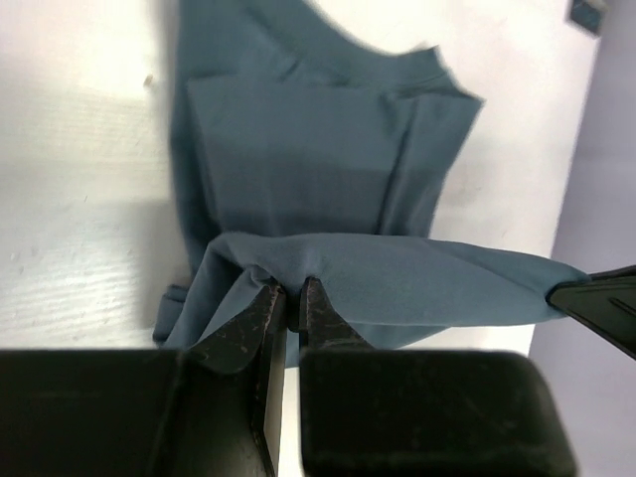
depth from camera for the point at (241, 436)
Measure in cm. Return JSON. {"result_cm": 6.3}
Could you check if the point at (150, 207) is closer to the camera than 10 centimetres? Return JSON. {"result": false}
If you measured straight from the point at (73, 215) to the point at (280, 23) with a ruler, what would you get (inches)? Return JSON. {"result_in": 6.4}
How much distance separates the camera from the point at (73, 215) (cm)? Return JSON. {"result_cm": 19.7}
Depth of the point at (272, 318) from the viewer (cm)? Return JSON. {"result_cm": 10.1}
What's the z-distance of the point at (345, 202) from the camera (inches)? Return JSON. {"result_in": 12.1}
